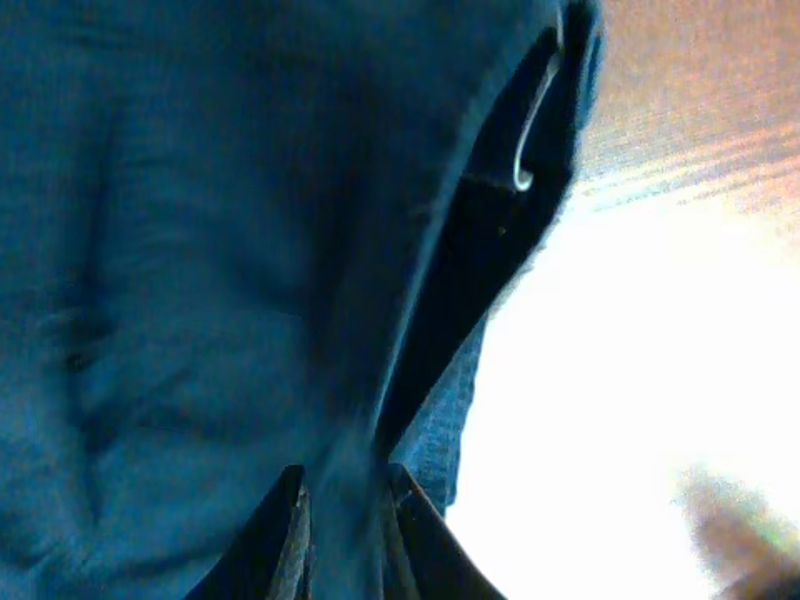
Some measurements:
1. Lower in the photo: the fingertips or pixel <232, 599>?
pixel <232, 599>
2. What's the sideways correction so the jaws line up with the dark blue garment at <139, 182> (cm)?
left 9 centimeters
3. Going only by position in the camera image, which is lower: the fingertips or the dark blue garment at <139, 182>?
the fingertips
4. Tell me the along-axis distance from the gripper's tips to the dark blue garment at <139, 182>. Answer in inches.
6 inches
